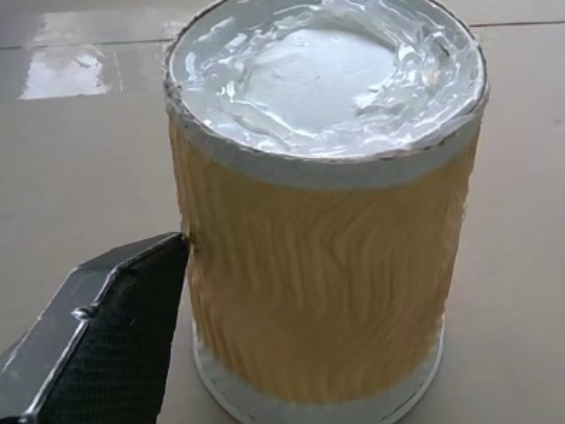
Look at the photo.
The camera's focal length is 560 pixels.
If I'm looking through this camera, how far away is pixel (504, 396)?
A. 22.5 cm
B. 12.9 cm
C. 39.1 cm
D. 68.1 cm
B

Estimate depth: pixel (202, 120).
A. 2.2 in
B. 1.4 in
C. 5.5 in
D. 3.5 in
D

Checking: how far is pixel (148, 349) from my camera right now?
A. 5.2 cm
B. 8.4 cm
B

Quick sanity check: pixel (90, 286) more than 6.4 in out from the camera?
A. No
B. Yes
A

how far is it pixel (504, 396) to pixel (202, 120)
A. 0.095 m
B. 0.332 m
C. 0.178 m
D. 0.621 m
A

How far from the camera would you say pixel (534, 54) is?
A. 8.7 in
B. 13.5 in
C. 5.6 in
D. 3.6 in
A

